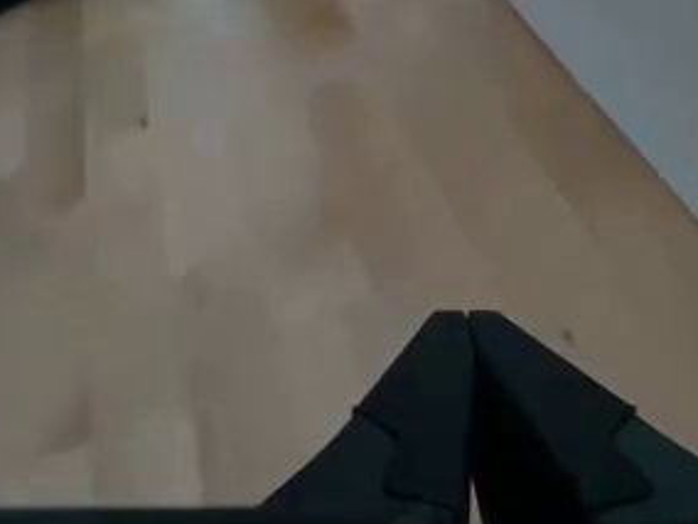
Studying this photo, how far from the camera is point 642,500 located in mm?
59

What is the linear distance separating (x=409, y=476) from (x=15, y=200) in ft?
1.474

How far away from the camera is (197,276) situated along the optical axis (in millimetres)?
374

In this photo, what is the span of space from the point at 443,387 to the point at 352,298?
9.92 inches

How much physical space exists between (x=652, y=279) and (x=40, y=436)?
256mm

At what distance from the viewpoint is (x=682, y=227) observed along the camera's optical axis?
11.73 inches

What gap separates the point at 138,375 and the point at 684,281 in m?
0.224

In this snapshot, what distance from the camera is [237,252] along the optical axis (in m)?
0.375

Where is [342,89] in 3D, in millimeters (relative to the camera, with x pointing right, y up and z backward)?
(-3, 92, -425)

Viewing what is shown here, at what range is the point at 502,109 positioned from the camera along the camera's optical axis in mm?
373

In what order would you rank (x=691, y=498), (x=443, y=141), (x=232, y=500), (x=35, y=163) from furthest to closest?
(x=35, y=163)
(x=443, y=141)
(x=232, y=500)
(x=691, y=498)

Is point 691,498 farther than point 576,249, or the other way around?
point 576,249

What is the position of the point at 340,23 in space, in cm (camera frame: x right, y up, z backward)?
(-0.5, 14.1, -46.6)

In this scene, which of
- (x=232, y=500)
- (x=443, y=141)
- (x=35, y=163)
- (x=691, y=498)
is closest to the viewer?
(x=691, y=498)

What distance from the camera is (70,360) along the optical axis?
1.207 feet

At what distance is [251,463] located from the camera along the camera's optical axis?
302mm

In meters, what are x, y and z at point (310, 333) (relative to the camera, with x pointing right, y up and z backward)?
(-0.015, -0.029, -0.330)

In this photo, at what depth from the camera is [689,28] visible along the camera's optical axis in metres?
0.218

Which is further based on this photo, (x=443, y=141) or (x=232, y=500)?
(x=443, y=141)

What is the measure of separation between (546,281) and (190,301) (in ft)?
0.521

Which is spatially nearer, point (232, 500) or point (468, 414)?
point (468, 414)

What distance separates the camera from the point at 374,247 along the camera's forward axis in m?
0.346

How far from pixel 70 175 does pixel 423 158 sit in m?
0.214
